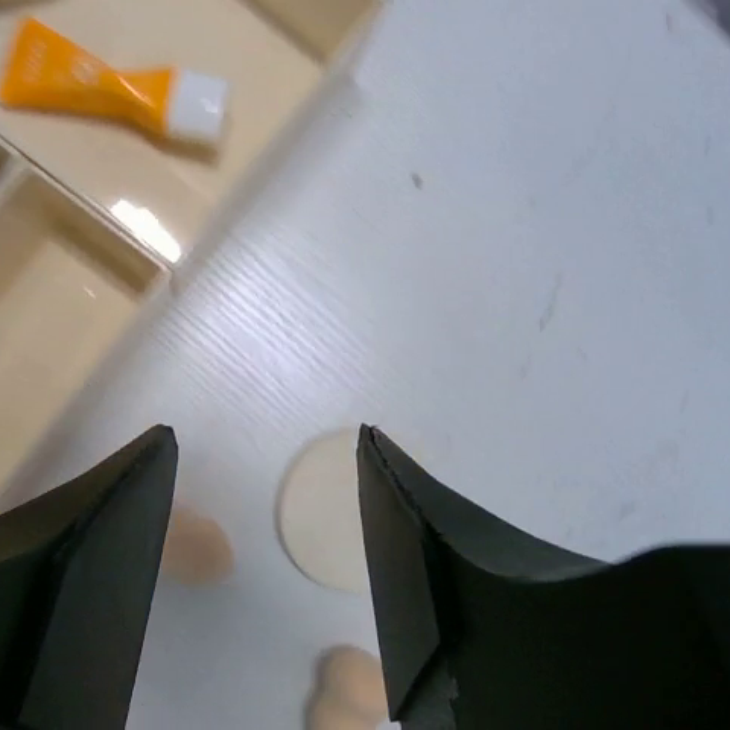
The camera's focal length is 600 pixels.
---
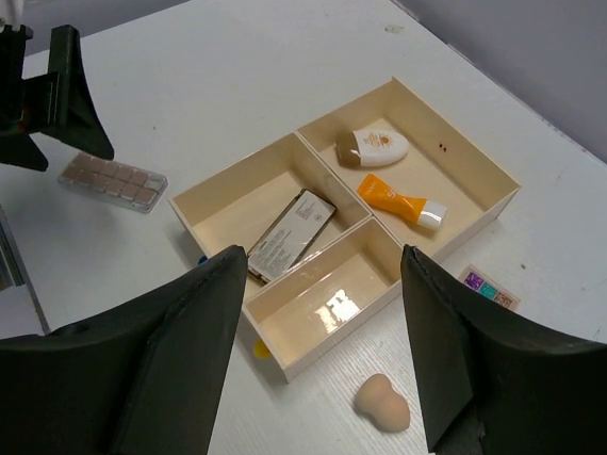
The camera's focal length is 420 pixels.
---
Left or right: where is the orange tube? right
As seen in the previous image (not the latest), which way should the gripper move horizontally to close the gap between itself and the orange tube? left
